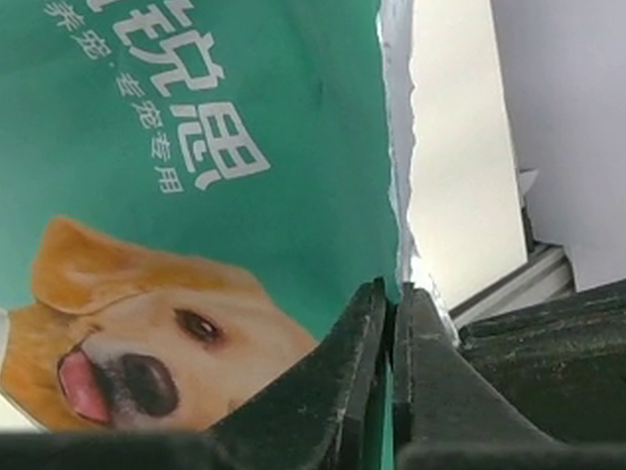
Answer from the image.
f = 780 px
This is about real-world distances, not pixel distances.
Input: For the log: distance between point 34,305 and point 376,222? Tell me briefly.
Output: Close to 12.7 cm.
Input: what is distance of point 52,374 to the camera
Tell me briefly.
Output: That's 24.6 cm.
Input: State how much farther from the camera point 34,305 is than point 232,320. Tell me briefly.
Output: Close to 3.2 cm.
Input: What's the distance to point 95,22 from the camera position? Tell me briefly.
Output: That's 15.2 cm.
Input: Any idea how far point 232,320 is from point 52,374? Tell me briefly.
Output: Roughly 7.7 cm in a straight line.
